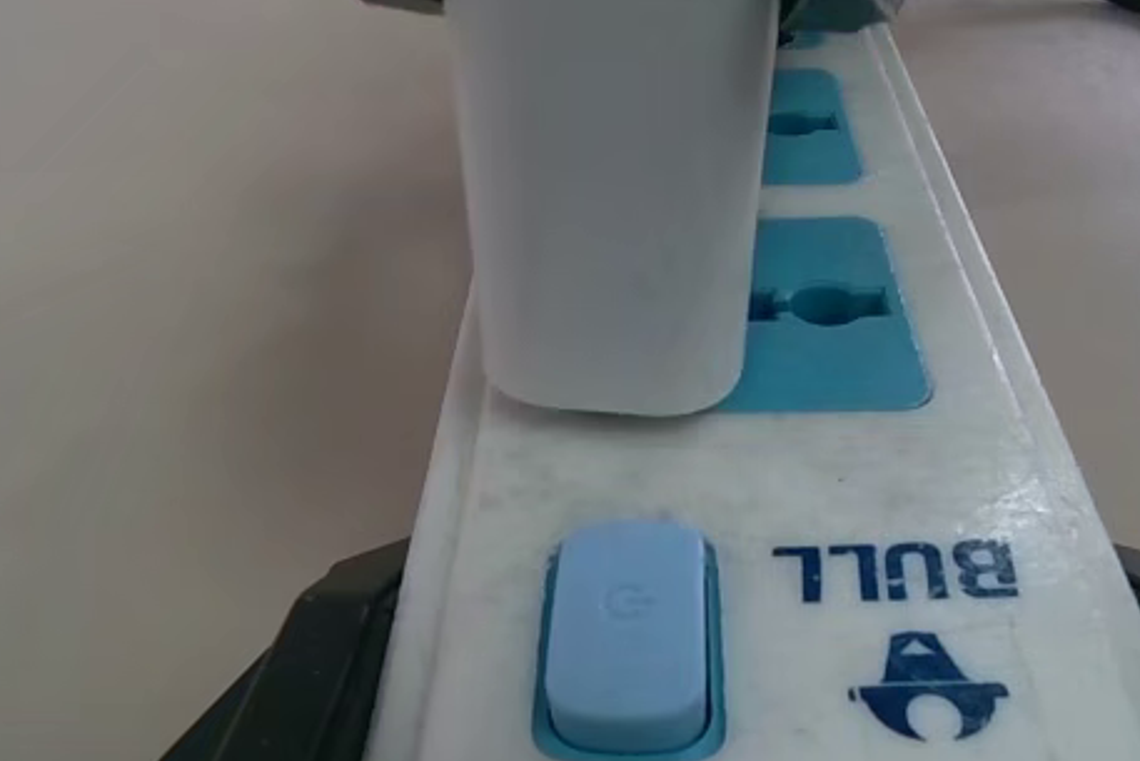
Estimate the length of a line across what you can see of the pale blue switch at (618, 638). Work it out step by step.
Real span ≈ 1.1 cm
Edge pixels: (545, 638), (707, 638)
Apparent span = 707 − 545 = 162 px
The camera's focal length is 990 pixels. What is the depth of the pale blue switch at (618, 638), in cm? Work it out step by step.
Depth = focal length × real span / apparent span = 990 × 1.1 / 162 = 6.7 cm
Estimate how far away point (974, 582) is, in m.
0.074
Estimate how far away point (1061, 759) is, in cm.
6.4
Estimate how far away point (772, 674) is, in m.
0.069
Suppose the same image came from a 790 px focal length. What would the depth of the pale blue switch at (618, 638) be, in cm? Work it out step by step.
Depth = focal length × real span / apparent span = 790 × 1.1 / 162 = 5.4 cm
